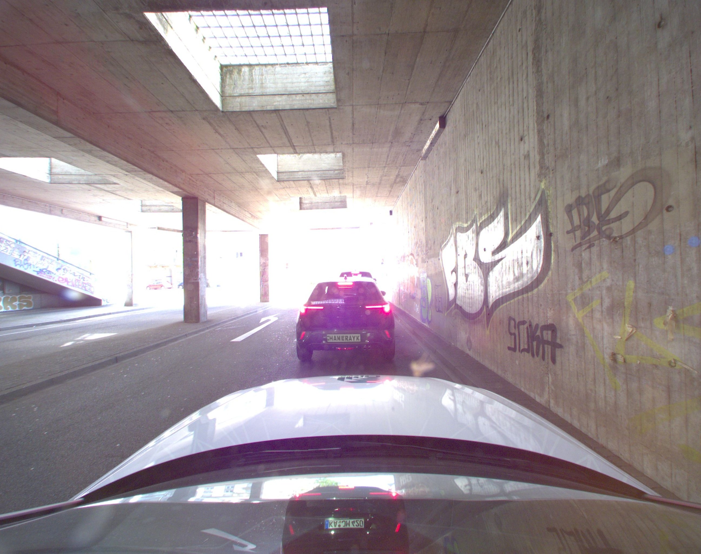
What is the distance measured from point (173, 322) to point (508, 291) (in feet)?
34.1

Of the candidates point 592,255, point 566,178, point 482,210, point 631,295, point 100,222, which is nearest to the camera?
point 631,295

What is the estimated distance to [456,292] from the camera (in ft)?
17.2

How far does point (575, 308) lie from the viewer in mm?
2435

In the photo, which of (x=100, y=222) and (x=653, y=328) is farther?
(x=100, y=222)

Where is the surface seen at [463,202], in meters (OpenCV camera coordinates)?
(2.01, -1.34, 4.87)

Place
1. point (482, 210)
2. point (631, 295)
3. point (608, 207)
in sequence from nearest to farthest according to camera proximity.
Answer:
1. point (631, 295)
2. point (608, 207)
3. point (482, 210)

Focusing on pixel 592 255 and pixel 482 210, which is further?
pixel 482 210

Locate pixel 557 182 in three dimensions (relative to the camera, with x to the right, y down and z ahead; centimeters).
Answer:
(203, -92, 263)

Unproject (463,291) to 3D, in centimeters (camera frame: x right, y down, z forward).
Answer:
(205, 30, 499)

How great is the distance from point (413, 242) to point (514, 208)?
558 cm

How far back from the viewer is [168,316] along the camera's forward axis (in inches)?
427

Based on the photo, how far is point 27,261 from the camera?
12.0 meters

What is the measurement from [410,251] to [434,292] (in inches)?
120

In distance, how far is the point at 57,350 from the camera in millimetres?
5745

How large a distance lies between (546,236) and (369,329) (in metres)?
2.82

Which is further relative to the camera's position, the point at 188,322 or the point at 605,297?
the point at 188,322

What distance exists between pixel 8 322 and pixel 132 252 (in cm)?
623

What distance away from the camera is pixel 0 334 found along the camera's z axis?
27.0ft

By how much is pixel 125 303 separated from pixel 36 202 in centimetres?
763

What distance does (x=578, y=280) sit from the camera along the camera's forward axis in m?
2.42

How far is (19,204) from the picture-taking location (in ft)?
34.2

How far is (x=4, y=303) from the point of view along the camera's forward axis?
496 inches
